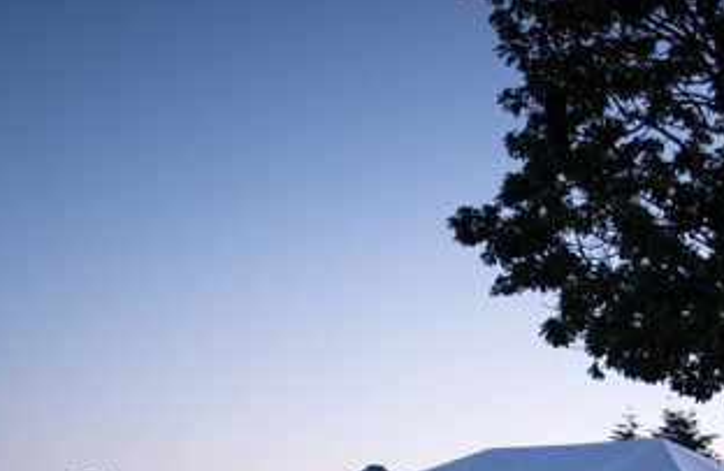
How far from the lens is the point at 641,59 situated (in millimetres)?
12550

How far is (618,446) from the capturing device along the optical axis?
1194 inches

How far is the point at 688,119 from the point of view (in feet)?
41.7

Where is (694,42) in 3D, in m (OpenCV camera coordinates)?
(3.63, -2.10, 12.56)

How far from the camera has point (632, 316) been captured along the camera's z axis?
12.2 metres

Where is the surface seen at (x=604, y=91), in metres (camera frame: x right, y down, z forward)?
(2.66, -1.58, 12.67)

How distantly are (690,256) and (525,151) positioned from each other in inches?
96.3

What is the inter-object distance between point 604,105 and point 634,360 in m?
2.85

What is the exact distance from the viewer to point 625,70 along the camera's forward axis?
41.2 ft

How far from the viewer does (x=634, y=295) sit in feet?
38.6

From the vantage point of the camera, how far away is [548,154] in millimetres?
12711

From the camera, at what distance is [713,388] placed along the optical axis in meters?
12.3

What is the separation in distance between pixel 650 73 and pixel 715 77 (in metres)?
0.72

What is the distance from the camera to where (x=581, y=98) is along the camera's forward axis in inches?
503

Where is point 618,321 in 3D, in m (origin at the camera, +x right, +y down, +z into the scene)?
(2.74, 0.91, 12.23)
